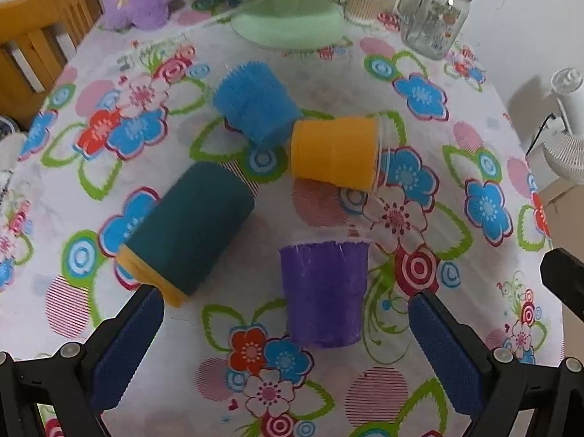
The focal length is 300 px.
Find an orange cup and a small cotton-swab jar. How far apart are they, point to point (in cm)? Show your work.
Orange cup: at (335, 153), depth ≈ 24.2 cm
Small cotton-swab jar: at (366, 1), depth ≈ 38.0 cm
Gap in the image plane ≈ 29.3 cm
Depth gap = 38.0 - 24.2 = 13.8 cm
Total distance = √(gap in the image plane² + depth gap²) = √(29.3² + 13.8²) = 32.4 cm
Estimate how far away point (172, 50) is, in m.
0.367
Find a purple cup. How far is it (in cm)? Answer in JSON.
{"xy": [323, 293], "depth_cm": 19.3}
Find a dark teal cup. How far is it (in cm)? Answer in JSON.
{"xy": [189, 226], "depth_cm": 20.8}
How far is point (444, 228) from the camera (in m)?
0.280
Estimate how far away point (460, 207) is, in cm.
29.2
